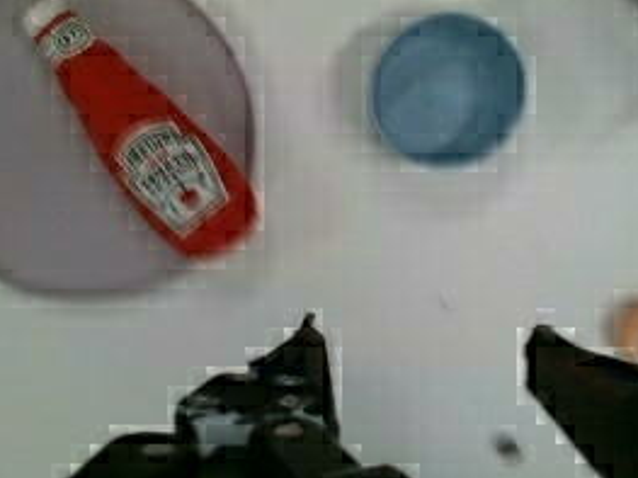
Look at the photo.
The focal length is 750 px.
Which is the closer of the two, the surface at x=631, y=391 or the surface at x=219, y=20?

surface at x=631, y=391

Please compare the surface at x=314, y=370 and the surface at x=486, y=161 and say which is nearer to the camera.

surface at x=314, y=370

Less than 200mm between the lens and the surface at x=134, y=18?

no

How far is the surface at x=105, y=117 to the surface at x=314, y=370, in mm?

398

